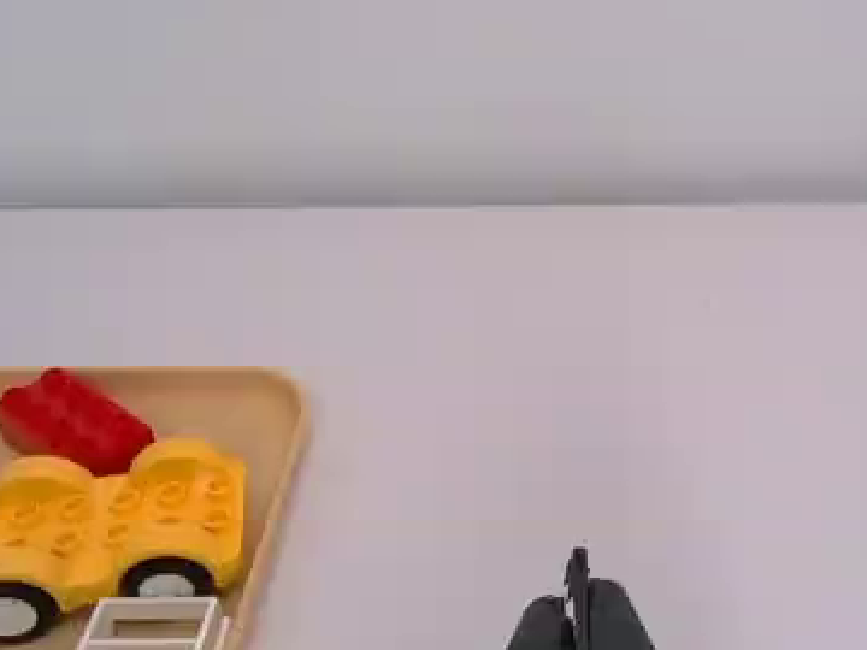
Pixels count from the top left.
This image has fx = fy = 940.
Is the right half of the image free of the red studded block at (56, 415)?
Yes
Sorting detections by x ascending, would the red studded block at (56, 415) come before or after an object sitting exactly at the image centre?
Before
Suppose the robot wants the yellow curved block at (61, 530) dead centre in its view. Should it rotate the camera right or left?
Left
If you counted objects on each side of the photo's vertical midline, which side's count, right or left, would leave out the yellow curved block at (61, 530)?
Right
